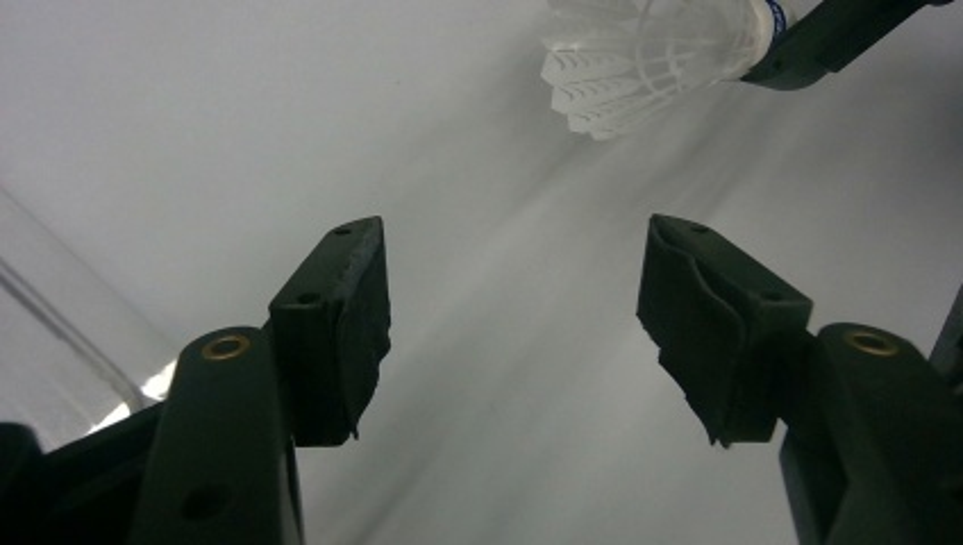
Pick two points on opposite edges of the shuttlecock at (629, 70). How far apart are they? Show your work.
Actual size: about 6.5 cm
Edge pixels: (543, 70), (748, 70)
Apparent size = 748 - 543 = 205 px
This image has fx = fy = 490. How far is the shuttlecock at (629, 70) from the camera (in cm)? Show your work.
Depth = focal length * actual size / apparent size = 490 * 6.5 / 205 = 15.5 cm
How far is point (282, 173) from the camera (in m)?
0.186
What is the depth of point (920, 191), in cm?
21.9
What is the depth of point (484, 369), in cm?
16.9
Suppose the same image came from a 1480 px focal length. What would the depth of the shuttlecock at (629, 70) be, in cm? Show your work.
Depth = focal length * actual size / apparent size = 1480 * 6.5 / 205 = 46.9 cm
